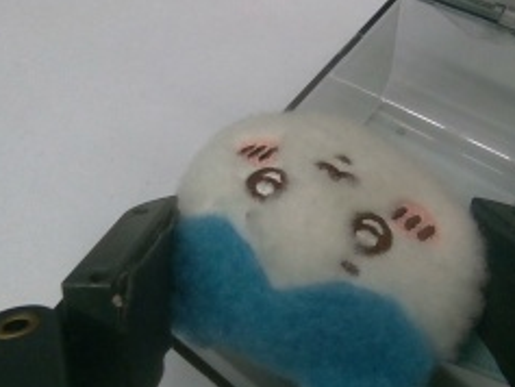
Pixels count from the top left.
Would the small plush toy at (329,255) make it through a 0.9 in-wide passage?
No.
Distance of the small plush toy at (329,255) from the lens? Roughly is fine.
7 cm.
